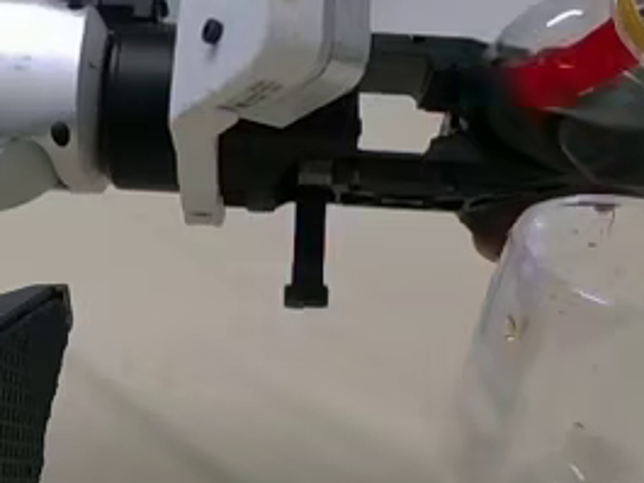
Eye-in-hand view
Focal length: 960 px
> What depth would a depth sensor at the camera report for pixel (x=232, y=438)?
38.8 cm.
> What depth would a depth sensor at the camera report for pixel (x=188, y=336)?
44.8 cm.
> What depth would a depth sensor at the camera report for pixel (x=365, y=391)?
42.6 cm.
> What depth would a depth sensor at the camera report for pixel (x=484, y=195)?
26.2 cm.
> What depth would a depth sensor at the camera report for pixel (x=273, y=476)?
37.0 cm.
> What depth would a depth sensor at the camera report for pixel (x=200, y=294)?
48.4 cm.
> Q: distance between pixel (x=365, y=391) and pixel (x=273, y=476)?
7.2 cm.
